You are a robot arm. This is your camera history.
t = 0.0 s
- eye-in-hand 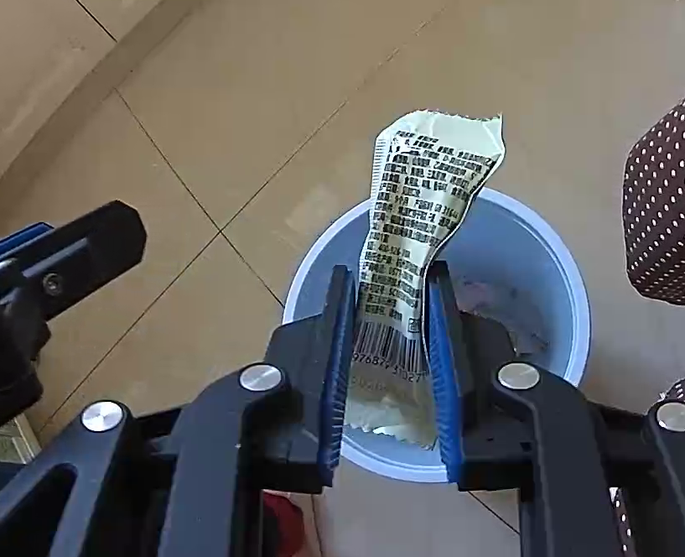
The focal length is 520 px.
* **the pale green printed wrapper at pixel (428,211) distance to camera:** 11.9 centimetres.
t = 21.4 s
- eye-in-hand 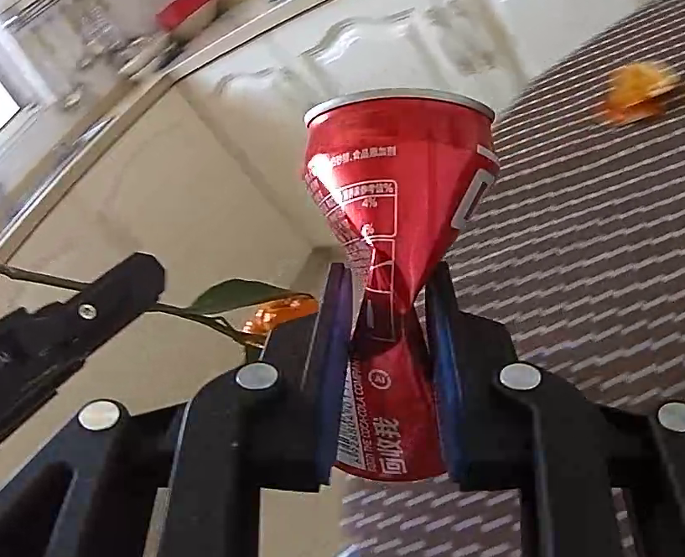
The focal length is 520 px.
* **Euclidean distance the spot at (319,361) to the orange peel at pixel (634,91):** 27.6 centimetres.
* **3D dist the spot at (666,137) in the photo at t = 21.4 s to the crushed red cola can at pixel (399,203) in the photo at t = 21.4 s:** 22.6 centimetres.
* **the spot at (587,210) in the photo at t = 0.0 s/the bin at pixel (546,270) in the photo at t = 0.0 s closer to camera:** The bin at pixel (546,270) in the photo at t = 0.0 s.
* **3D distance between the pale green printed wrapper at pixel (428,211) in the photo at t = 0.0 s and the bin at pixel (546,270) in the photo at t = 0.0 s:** 32.8 centimetres.
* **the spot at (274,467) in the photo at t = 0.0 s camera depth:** 7.4 centimetres.
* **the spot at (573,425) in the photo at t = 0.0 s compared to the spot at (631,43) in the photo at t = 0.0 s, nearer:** The spot at (573,425) in the photo at t = 0.0 s.
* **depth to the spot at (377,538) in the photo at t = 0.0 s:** 61.5 centimetres.
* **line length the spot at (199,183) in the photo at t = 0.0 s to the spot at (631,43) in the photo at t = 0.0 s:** 74.0 centimetres.
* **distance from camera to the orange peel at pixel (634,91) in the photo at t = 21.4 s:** 26.2 centimetres.
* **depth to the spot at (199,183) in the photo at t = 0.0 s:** 84.1 centimetres.
